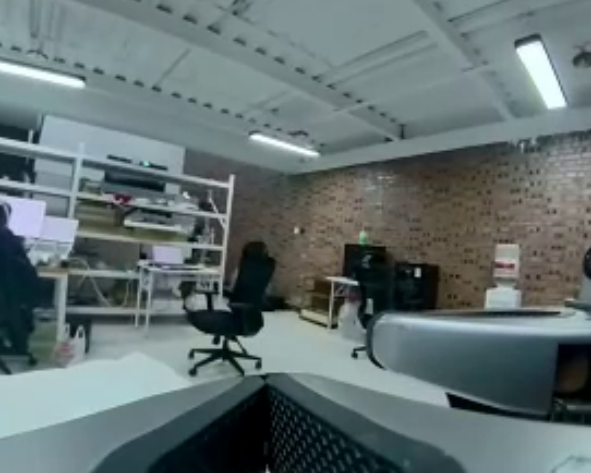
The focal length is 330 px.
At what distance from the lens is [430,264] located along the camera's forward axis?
12.454 ft

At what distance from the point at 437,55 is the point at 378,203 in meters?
2.273

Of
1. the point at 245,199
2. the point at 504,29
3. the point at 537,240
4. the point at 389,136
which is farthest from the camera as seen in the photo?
the point at 245,199

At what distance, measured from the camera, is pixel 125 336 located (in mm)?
2970

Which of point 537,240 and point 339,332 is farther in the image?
point 339,332

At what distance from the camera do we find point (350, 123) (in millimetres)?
4365

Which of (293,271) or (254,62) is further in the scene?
(293,271)

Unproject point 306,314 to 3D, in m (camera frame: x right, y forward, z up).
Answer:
(0.174, 4.977, -1.190)

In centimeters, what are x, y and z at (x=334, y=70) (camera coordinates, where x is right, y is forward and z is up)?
(41.8, 300.6, 161.9)

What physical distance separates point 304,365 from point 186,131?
3.395 m

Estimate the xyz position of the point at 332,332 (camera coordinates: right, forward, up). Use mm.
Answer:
(506, 4396, -1287)

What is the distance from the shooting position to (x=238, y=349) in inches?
123.74

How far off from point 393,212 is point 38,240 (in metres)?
4.085

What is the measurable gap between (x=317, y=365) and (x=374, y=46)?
9.605 feet

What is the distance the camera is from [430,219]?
3973mm

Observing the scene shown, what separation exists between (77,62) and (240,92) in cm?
192.7

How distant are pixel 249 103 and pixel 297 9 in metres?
1.895

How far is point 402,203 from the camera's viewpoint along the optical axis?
4279mm

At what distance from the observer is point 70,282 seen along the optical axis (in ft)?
10.164

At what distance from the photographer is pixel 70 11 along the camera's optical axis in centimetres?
198.4

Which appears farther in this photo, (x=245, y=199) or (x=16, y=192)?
(x=245, y=199)

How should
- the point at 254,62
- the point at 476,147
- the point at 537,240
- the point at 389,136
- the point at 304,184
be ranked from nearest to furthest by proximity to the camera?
the point at 254,62, the point at 537,240, the point at 476,147, the point at 389,136, the point at 304,184

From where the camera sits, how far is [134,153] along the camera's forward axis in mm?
5584
